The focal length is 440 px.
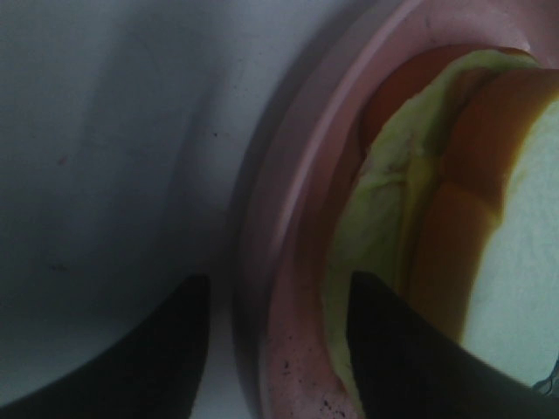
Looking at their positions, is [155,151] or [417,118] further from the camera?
[417,118]

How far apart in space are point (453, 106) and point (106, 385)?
0.374 ft

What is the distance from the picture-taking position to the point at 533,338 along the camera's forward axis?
0.16m

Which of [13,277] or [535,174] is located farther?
[535,174]

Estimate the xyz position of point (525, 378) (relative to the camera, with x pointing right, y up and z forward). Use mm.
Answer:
(94, -71, 169)

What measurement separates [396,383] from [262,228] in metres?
0.05

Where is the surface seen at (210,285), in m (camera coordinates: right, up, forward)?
(-0.021, -0.028, 0.131)

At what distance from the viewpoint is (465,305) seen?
0.411ft

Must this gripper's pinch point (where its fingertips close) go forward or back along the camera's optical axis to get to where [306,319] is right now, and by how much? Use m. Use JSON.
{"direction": "forward", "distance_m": 0.026}

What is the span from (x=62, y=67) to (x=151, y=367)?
0.07m

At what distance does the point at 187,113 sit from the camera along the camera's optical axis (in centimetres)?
11.4

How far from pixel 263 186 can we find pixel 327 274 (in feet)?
0.12

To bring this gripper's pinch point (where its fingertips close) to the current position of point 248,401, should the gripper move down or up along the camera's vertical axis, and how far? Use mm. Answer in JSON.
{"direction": "down", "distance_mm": 41}

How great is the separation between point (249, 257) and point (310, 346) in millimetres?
48

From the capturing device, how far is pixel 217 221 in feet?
0.42

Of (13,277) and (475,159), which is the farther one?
(475,159)

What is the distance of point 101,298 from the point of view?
0.11 metres

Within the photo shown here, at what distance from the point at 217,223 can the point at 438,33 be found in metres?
0.10

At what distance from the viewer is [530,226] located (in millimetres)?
135

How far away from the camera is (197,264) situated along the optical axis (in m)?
0.13

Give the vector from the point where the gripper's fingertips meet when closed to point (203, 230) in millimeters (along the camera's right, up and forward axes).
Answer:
(-22, 20, 5)

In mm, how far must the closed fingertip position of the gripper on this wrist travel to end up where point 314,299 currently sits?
28

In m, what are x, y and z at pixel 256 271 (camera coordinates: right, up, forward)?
(-0.006, -0.021, 0.118)

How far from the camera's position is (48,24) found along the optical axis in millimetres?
91

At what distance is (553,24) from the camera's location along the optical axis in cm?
17.4
